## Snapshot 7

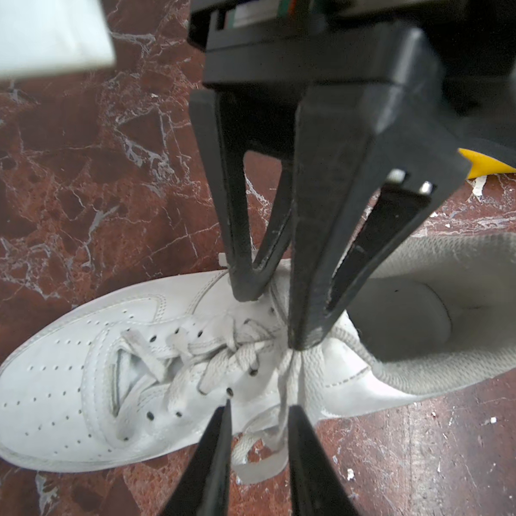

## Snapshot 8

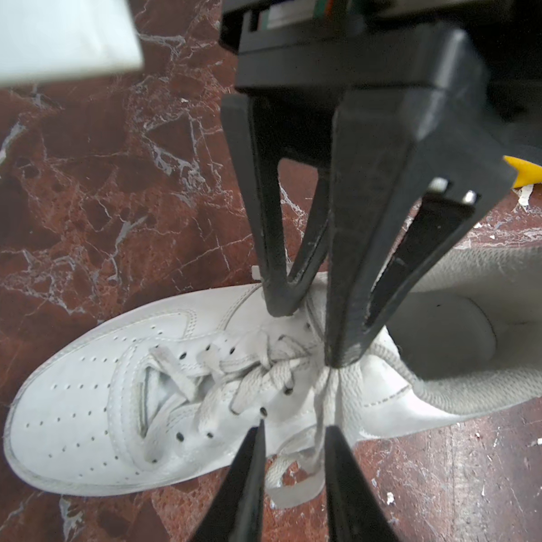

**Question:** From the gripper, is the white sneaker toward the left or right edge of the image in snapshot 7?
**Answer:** Left.

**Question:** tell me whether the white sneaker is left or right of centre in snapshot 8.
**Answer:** Left.

